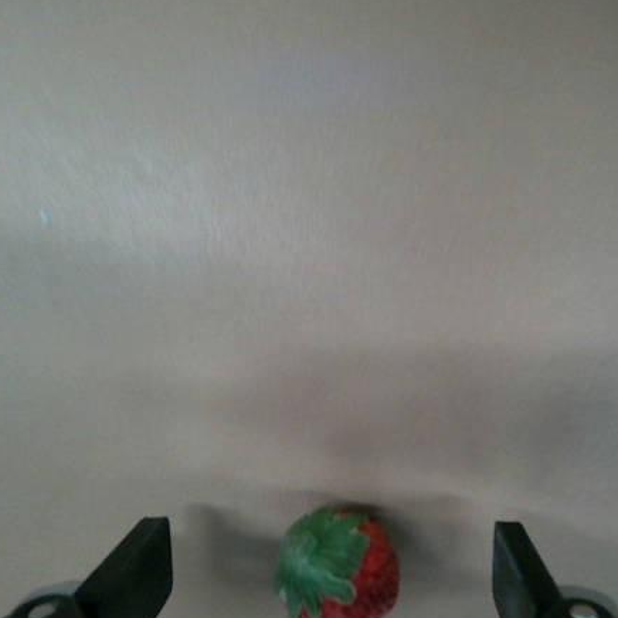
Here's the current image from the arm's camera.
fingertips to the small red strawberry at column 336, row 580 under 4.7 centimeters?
yes

